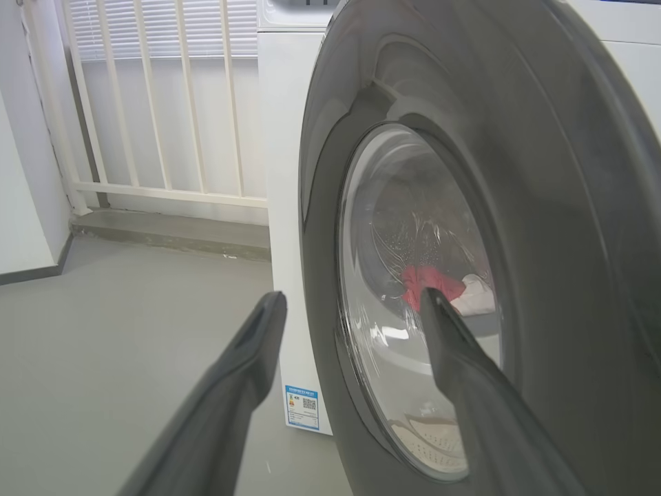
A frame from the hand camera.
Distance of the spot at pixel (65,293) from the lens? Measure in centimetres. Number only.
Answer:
121.8
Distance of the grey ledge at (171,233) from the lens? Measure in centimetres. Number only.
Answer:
145.7
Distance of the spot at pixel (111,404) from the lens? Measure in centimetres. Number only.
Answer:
76.5
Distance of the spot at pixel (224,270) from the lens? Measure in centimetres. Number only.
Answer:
130.2
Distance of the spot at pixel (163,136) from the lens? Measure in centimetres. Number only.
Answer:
130.6
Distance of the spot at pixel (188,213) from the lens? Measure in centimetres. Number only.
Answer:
155.4
